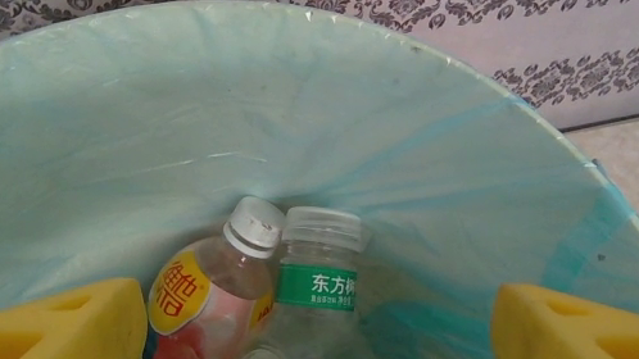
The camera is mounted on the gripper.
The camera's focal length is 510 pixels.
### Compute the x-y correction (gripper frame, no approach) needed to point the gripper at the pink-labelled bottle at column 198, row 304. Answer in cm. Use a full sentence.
It's 6.0 cm left and 11.9 cm down in the gripper's frame.

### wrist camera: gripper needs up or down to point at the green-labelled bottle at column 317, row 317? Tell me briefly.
Move down in the image.

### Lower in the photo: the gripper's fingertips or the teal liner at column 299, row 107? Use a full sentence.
The gripper's fingertips are lower in the photo.

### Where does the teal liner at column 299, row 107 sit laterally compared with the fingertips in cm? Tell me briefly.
It's 0.8 cm left.

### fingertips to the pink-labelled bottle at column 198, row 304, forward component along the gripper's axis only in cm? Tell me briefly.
Close to 11.5 cm.

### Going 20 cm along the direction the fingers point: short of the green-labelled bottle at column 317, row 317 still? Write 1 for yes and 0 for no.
0

